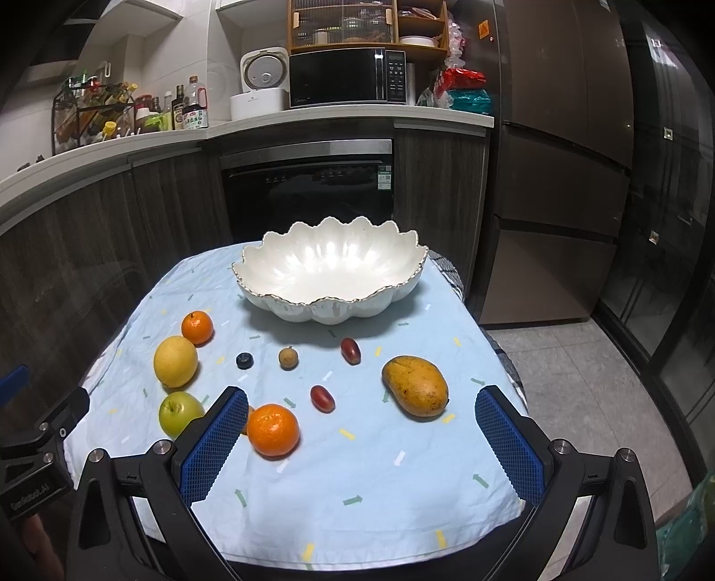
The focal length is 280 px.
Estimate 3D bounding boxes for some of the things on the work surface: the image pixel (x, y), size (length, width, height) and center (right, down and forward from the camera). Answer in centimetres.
- yellow mango: [417, 385]; [6.5, 4.0, 3.3]; [5.2, 9.0, 23.6] cm

